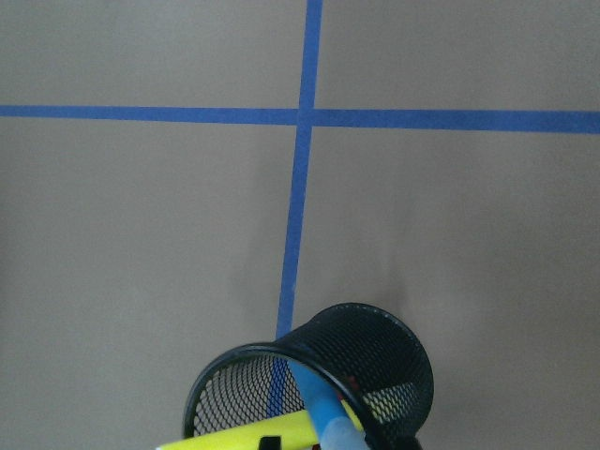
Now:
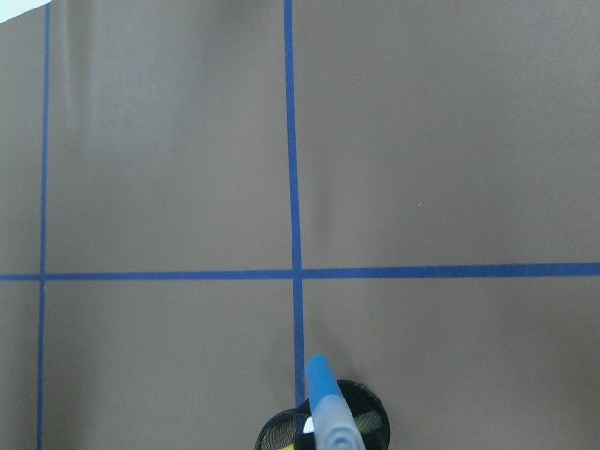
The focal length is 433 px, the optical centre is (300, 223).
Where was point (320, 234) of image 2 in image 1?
[354, 48]
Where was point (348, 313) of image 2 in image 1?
[384, 190]
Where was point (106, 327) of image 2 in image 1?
[21, 186]
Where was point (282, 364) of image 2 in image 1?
[262, 263]
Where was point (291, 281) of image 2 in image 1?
[294, 128]
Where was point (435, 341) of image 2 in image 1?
[543, 253]
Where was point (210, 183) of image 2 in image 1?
out of view
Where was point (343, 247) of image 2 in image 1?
[394, 71]
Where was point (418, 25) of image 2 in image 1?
out of view
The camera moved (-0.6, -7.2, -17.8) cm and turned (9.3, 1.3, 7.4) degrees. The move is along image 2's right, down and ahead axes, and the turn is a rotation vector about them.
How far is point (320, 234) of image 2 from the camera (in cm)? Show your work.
In image 1: (354, 48)
Lens distortion: small
Corrected for the turn = (354, 48) rotated by (-9.3, -1.3, -7.4) degrees = (324, 121)
Parallax in y = 121 - 234 = -113 px
Pixels from centre = 121 - 223 = -102 px
Depth = (focal length * move down - pixels from centre * move ahead) / parallax = (433 * (-7.2) - (-102) * (-17.8)) / (-113) = (-3117.6 - 1815.6) / (-113) = -4933.2 / (-113) = 43.7 cm
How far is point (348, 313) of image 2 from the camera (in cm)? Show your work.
In image 1: (384, 190)
Lens distortion: small
Corrected for the turn = (384, 190) rotated by (-9.3, -1.3, -7.4) degrees = (373, 250)
Parallax in y = 250 - 313 = -63 px
Pixels from centre = 250 - 223 = 27 px
Depth = (focal length * move down - pixels from centre * move ahead) / parallax = (433 * (-7.2) - 27 * (-17.8)) / (-63) = (-3117.6 - (-480.6)) / (-63) = -2637 / (-63) = 41.9 cm
